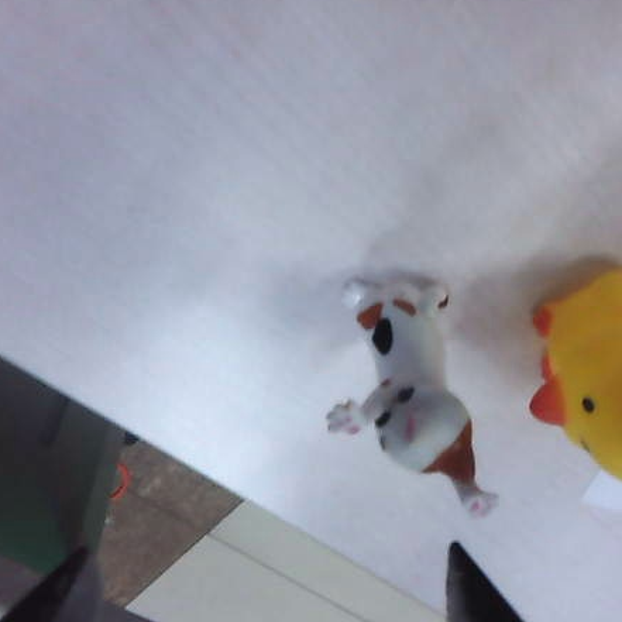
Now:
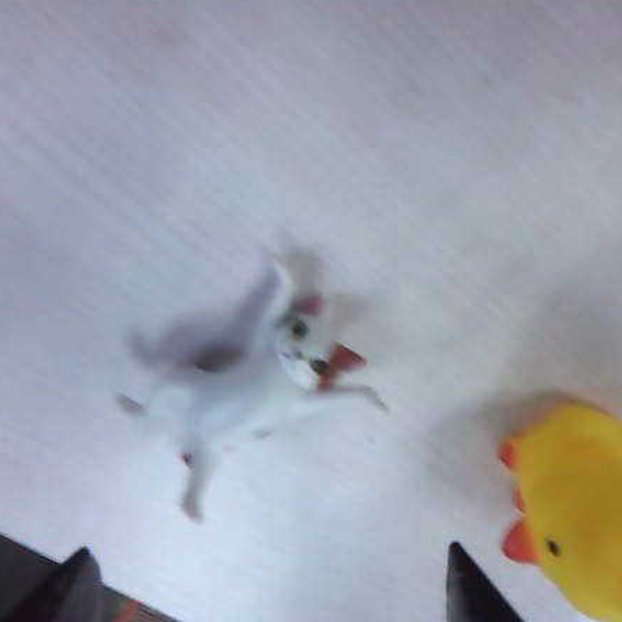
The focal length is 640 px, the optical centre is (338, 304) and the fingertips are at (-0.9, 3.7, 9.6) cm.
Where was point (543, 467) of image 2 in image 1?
[580, 331]
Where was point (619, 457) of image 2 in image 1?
out of view
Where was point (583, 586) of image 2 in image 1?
[616, 440]
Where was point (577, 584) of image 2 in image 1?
[610, 438]
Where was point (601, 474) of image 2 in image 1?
out of view
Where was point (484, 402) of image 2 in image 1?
[526, 263]
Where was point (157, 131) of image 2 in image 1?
out of view
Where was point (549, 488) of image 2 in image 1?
[585, 351]
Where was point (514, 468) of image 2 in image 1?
[547, 333]
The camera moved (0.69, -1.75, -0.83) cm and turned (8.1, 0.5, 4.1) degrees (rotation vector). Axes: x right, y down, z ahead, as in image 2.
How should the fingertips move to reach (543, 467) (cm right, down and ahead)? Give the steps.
Same point in image 1: (580, 331)
Lens distortion: small
Corrected for the turn = (580, 331) rotated by (-8.1, -0.5, -4.1) degrees = (582, 405)
Disparity in y = 405 − 467 = -62 px
Pixels from centre = 405 − 304 = 101 px
Depth = (focal length × move down − pixels from centre × move ahead) ÷ disparity = (640 × (-1.75) − 101 × (-0.83)) ÷ (-62) = (-1120 − (-83.83)) ÷ (-62) = -1036.17 ÷ (-62) = 16.7 cm
Right of the camera = (x − centre x) × depth ÷ focal length = (543 − 338) × 16.7 ÷ 640 = 5.3 cm
Down from the camera = (y − centre y) × depth ÷ focal length = (467 − 304) × 16.7 ÷ 640 = 4.3 cm
From the fingertips = (right, down, depth) − fingertips = (5.3, 4.3, 16.7) − (-0.9, 3.7, 9.6) = (6.2, 0.6, 7.1) cm
Between the fingers? no
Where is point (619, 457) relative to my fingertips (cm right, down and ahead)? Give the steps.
Same point in image 1: out of view, so can't triangulate
Estimated depth ≈ 16.1 cm
Right of the camera = (x − centre x) × depth ÷ focal length = (619 − 338) × 16.1 ÷ 640 = 7.1 cm
Down from the camera = (y − centre y) × depth ÷ focal length = (457 − 304) × 16.1 ÷ 640 = 3.8 cm
From the fingertips = (right, down, depth) − fingertips = (7.1, 3.8, 16.1) − (-0.9, 3.7, 9.6) = (8.0, 0.1, 6.5) cm
Between the fingers? no
